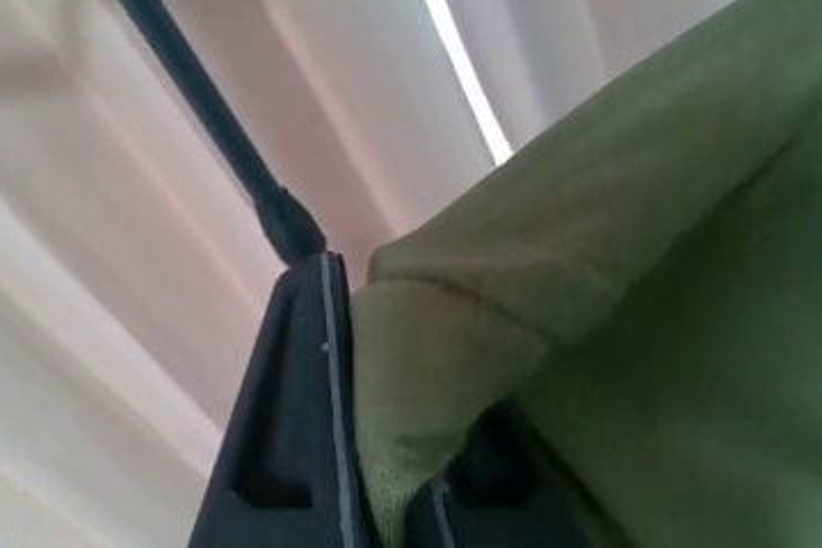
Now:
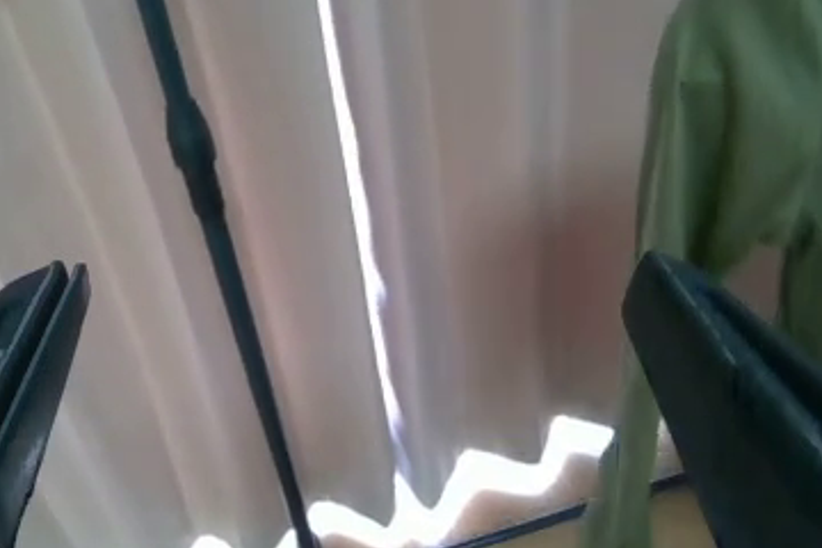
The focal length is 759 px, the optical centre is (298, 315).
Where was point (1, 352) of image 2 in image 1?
on the gripper
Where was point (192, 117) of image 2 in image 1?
[274, 204]
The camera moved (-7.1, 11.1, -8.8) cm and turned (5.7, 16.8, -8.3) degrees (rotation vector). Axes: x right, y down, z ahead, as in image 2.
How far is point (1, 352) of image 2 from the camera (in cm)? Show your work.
Same point in image 1: it moves with the camera, so can't triangulate
Estimated depth: about 13.2 cm
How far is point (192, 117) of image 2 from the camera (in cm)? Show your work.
Same point in image 1: (274, 204)
Lens distortion: small
Without the rotation = (274, 204) rotated by (-5.7, -16.8, 8.3) degrees = (56, 258)
Parallax in y = 258 - 117 = 141 px
Pixels from centre = 258 - 315 = -57 px
Depth = (focal length * move down - pixels from centre * move ahead) / parallax = (759 * 11.1 - (-57) * (-8.8)) / 141 = (8424.9 - 501.6) / 141 = 7923.3 / 141 = 56.2 cm
